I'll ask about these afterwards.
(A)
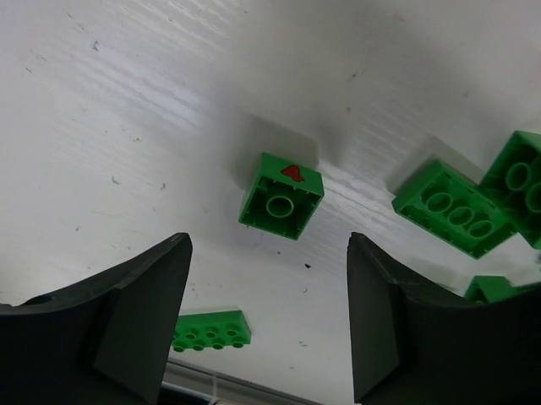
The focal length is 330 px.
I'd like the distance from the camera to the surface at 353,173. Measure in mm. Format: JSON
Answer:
{"value_mm": 169}
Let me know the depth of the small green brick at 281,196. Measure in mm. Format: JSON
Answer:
{"value_mm": 153}
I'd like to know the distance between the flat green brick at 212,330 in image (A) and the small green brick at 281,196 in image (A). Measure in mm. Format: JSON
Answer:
{"value_mm": 138}
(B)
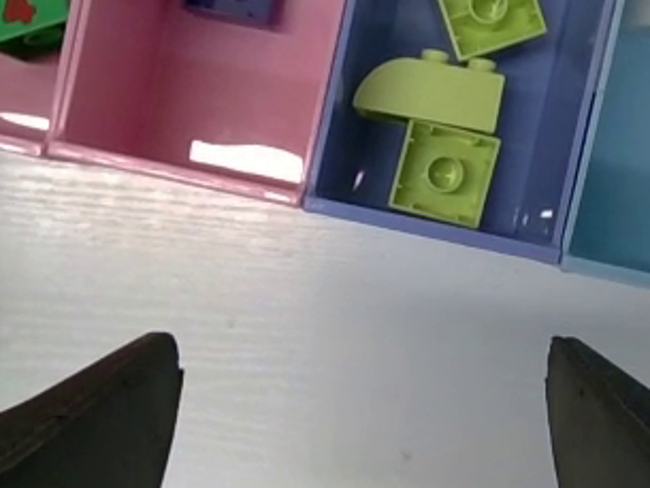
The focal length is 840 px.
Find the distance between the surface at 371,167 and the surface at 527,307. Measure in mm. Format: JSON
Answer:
{"value_mm": 77}
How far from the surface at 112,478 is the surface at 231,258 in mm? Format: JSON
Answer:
{"value_mm": 199}
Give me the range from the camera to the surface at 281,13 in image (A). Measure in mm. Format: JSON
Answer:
{"value_mm": 127}
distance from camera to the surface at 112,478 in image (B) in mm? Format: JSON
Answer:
{"value_mm": 116}
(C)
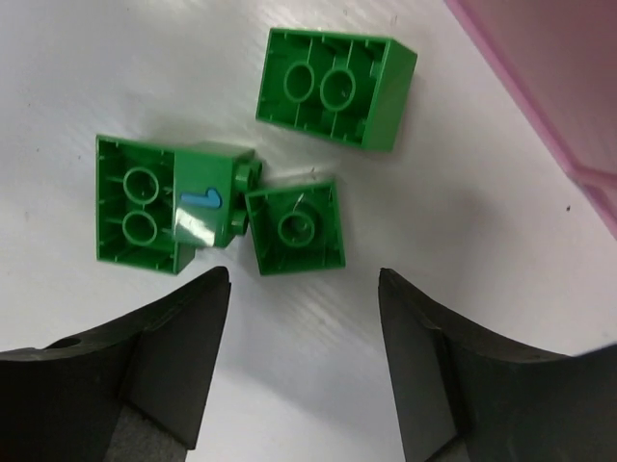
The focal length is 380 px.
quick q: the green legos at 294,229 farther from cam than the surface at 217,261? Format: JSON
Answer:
{"value": false}
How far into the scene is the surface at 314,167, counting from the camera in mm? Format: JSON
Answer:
{"value_mm": 147}
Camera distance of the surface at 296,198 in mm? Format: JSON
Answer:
{"value_mm": 132}
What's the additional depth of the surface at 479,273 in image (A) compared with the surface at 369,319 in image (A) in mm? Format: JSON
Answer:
{"value_mm": 114}
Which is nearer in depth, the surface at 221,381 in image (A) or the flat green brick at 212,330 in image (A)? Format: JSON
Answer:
{"value": "flat green brick at 212,330 in image (A)"}
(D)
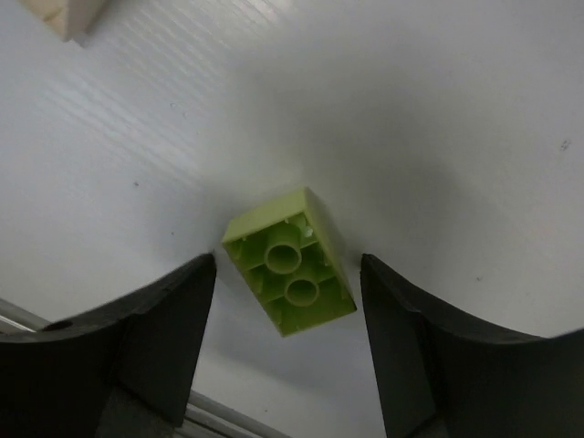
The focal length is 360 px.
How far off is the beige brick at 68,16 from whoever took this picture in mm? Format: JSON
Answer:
{"value_mm": 107}
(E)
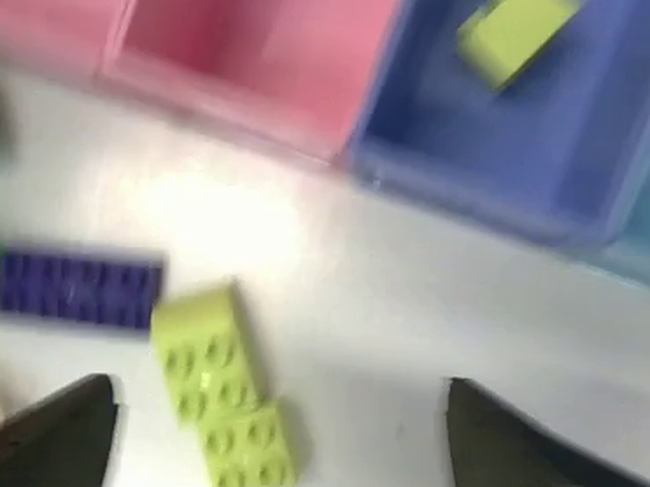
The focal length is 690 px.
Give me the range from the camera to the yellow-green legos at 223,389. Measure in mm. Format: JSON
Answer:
{"value_mm": 247}
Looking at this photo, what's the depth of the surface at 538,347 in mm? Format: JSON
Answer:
{"value_mm": 256}
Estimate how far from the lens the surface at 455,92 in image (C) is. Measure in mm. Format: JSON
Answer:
{"value_mm": 135}
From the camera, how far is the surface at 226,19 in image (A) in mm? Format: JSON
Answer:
{"value_mm": 129}
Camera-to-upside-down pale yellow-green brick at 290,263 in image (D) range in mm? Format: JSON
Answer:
{"value_mm": 128}
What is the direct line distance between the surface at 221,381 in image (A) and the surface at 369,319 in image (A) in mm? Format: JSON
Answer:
{"value_mm": 272}
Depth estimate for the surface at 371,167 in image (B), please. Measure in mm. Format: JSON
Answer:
{"value_mm": 302}
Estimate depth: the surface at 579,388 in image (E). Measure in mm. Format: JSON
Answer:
{"value_mm": 255}
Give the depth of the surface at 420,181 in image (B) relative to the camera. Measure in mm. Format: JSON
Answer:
{"value_mm": 290}
